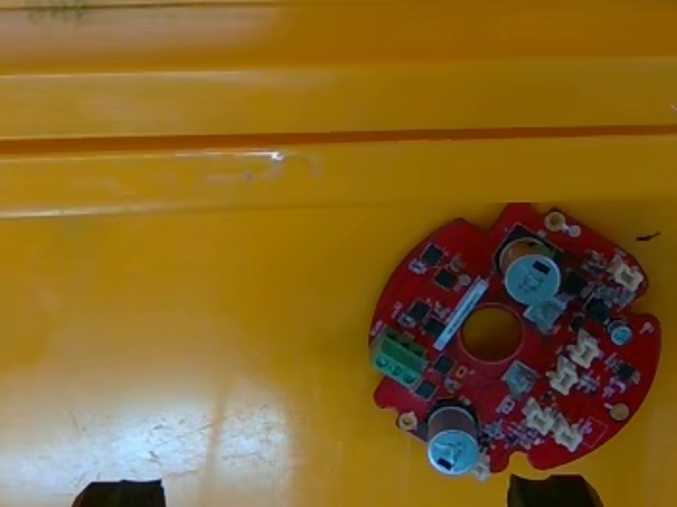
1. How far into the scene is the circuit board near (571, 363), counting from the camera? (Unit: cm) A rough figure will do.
24
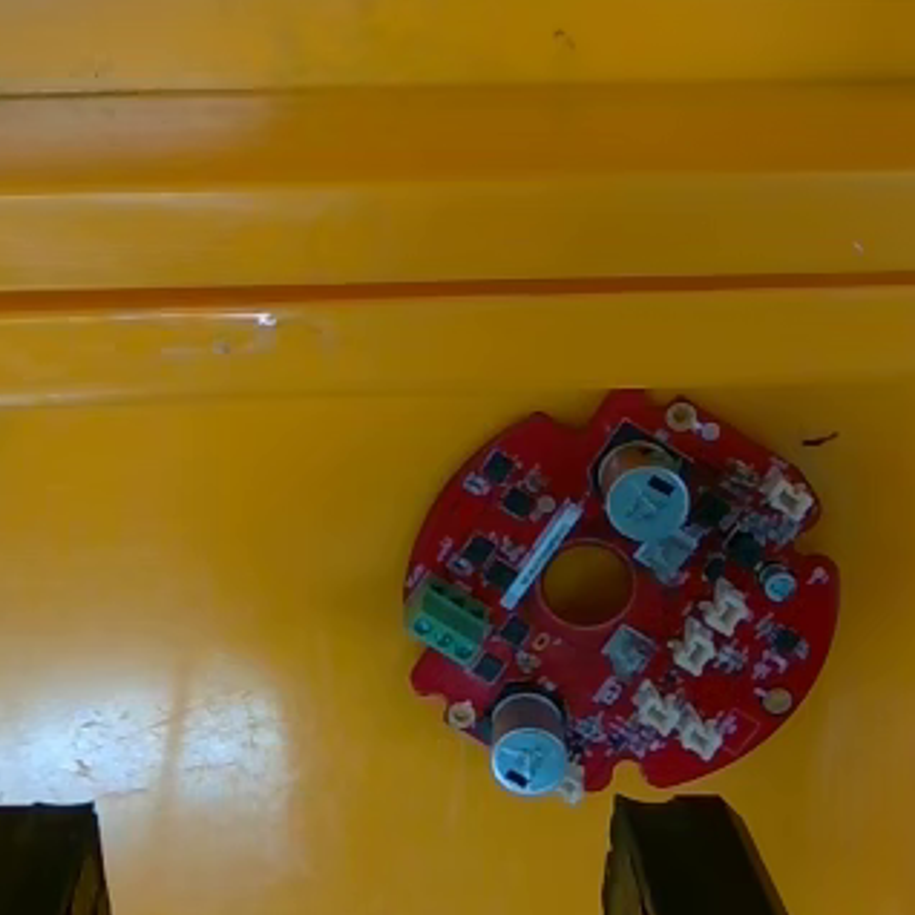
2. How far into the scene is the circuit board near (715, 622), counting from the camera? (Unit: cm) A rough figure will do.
24
